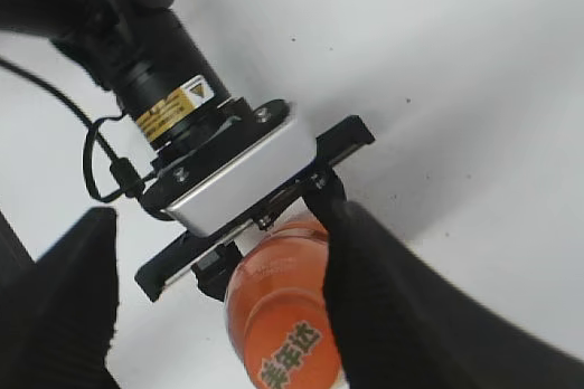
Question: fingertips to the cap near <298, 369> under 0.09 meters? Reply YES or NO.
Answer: YES

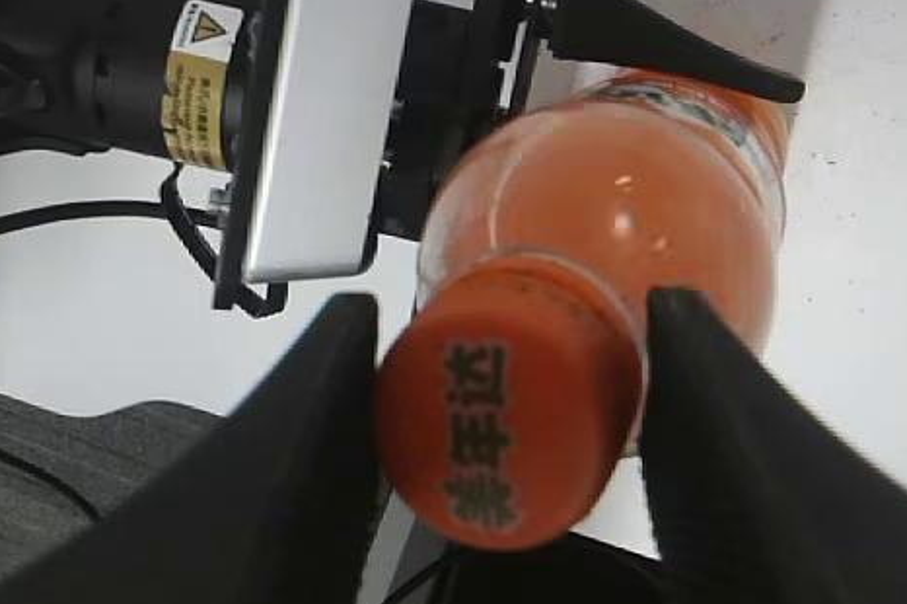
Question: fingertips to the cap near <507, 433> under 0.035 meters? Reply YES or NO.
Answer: YES

